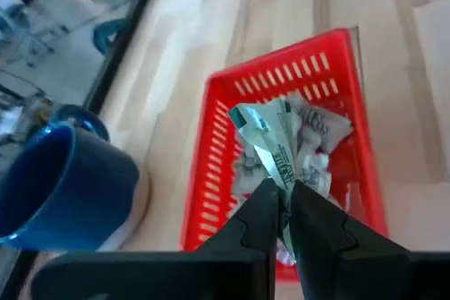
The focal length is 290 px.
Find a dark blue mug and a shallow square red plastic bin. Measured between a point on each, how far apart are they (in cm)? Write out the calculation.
Dark blue mug: pixel (60, 206), depth ≈ 21.1 cm
Shallow square red plastic bin: pixel (310, 67), depth ≈ 21.1 cm
Gap across the image ≈ 21.0 cm
Depth gap = 21.1 − 21.1 = 0.0 cm
Distance = √(gap across the image² + depth gap²) = √(21.0² + 0.0²) = 21.0 cm
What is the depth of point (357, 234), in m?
0.065
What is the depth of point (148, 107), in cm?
35.9
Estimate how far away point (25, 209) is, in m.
0.258
